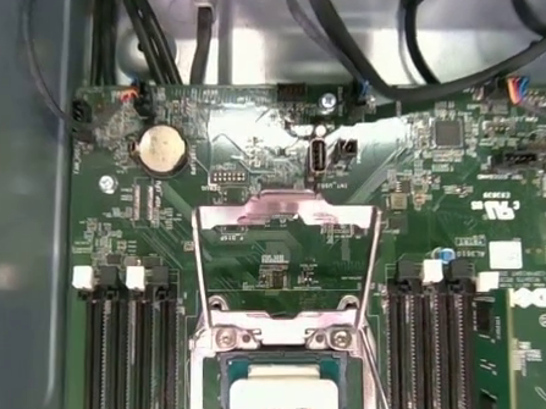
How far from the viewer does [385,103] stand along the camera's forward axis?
0.705 ft

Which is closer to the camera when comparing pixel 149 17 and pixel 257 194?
pixel 257 194

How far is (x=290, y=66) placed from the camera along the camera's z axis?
23.2 cm

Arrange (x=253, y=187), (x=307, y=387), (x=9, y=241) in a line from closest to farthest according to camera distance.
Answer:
(x=9, y=241) → (x=307, y=387) → (x=253, y=187)

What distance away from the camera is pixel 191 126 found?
21.2 centimetres

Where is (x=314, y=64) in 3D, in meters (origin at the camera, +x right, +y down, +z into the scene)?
(0.019, -0.066, 0.232)

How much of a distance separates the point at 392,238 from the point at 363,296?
1.09 inches

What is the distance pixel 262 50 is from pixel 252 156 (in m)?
0.057

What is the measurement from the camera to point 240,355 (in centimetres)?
19.1

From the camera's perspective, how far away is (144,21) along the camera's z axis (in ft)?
0.745

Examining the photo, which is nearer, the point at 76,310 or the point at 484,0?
the point at 76,310

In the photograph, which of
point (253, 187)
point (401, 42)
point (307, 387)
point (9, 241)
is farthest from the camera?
point (401, 42)

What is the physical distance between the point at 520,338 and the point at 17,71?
22.0 cm

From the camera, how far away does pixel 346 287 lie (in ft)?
0.661

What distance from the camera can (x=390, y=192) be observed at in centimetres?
20.9

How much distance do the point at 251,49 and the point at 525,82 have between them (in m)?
0.119

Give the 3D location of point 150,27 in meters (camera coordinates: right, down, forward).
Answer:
(-0.056, -0.081, 0.227)

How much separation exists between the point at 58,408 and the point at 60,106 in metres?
0.124

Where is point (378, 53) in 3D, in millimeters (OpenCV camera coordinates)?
(49, -71, 233)

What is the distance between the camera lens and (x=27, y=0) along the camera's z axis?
0.175m

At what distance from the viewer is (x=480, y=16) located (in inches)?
9.31

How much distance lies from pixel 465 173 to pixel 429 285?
53mm

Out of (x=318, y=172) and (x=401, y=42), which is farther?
(x=401, y=42)
